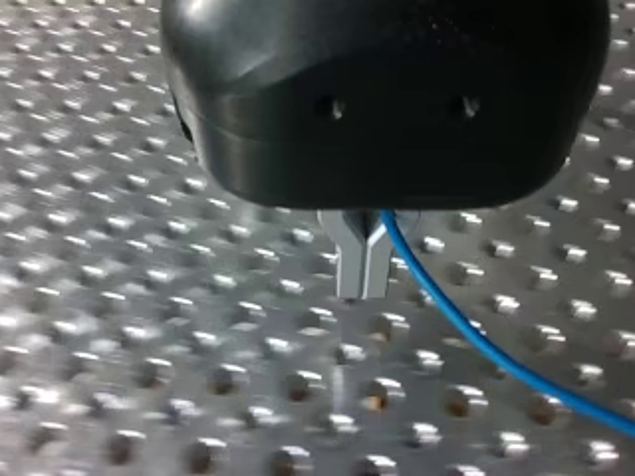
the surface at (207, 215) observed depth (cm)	19.7
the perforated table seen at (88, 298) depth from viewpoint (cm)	17.6
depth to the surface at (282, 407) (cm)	15.0
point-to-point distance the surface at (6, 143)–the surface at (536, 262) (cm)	19.0
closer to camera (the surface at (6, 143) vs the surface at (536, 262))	surface at (536, 262)
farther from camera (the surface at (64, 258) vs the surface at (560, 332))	surface at (64, 258)
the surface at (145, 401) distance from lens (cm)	15.3
